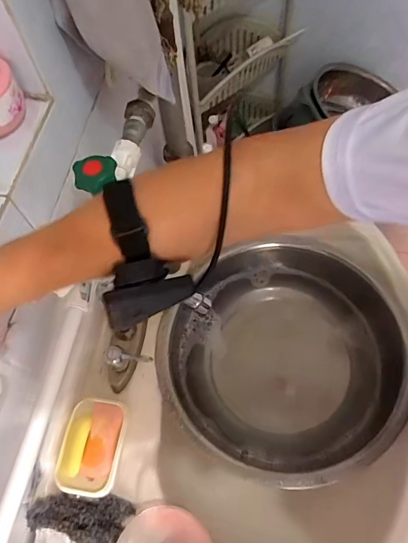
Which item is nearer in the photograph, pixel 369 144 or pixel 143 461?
pixel 369 144

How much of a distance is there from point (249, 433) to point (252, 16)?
50.25 inches

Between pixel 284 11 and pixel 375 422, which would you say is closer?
pixel 375 422

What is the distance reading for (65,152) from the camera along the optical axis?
0.71 m

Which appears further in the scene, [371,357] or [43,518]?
[371,357]

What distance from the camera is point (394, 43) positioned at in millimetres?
1448

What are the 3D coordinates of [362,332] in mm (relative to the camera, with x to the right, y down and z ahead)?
(264, 102, 655)

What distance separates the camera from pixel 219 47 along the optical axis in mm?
1365

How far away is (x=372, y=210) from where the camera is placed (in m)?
0.26

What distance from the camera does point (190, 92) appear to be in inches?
44.37

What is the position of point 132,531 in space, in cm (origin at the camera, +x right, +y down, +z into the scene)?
(-9.0, 32.7, 49.2)

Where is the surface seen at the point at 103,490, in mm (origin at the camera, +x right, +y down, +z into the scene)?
(-131, 284, 509)

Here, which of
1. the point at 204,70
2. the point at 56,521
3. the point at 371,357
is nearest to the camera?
the point at 56,521

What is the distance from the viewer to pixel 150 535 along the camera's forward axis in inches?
19.38

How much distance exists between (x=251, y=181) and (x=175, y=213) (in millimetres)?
61

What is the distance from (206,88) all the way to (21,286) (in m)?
1.08

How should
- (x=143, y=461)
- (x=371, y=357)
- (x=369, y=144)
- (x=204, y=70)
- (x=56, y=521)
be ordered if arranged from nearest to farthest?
(x=369, y=144) → (x=56, y=521) → (x=143, y=461) → (x=371, y=357) → (x=204, y=70)

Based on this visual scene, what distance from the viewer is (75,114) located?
0.67 m

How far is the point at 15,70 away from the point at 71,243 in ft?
0.97

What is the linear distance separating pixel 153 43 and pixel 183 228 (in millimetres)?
379

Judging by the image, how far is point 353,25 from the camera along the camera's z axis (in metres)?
1.37

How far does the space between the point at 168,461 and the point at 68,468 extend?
0.18 m

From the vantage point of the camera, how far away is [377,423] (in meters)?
0.59
